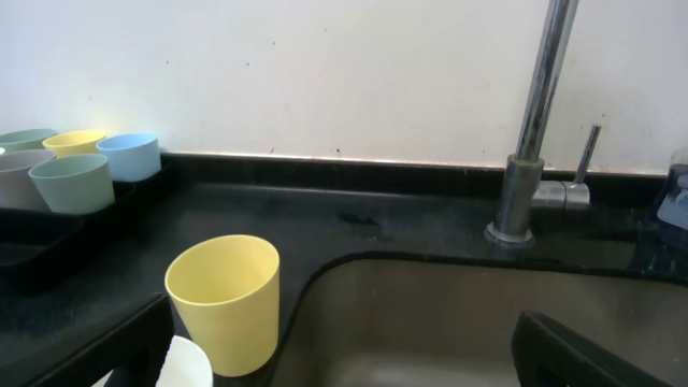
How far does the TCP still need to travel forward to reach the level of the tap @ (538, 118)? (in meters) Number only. 0.293
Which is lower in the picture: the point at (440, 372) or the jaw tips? the point at (440, 372)
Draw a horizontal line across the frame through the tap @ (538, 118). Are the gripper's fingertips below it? yes
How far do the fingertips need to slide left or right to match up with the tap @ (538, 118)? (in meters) 0.198 to the right
